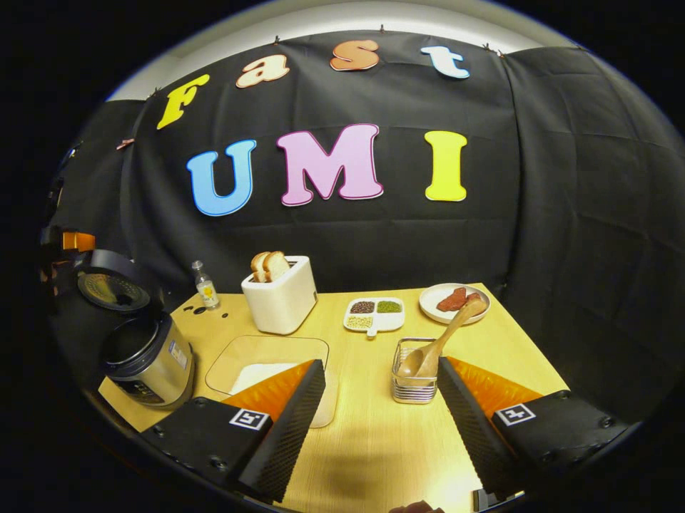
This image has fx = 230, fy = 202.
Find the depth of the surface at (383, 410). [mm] 284 millimetres
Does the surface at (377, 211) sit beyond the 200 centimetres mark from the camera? no
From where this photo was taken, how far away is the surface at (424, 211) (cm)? 75.4 centimetres
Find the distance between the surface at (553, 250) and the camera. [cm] 59.0 centimetres
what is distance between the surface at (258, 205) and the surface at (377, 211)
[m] 0.415 metres
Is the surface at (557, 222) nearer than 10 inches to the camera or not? no
